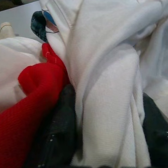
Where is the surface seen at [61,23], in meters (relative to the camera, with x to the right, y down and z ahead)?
(-0.018, -0.048, 0.115)

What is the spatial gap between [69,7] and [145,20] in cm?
6.2

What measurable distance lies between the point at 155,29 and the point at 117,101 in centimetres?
6.0

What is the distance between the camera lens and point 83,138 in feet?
0.211

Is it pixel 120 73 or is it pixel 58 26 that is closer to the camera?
pixel 120 73

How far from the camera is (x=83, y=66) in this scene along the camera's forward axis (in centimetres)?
7.1

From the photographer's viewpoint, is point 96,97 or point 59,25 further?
point 59,25

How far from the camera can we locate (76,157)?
0.211 feet

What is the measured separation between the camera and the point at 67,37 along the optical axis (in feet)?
0.356

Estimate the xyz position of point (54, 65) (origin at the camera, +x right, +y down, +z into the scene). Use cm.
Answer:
(-1.9, -1.2, 9.5)

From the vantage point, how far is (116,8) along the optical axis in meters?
0.095

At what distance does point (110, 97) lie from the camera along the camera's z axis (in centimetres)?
6.2

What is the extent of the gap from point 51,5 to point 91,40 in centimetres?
7.1

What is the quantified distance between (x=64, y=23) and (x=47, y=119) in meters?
0.081

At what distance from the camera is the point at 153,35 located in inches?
3.57

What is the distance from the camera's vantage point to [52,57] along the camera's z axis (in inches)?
4.48
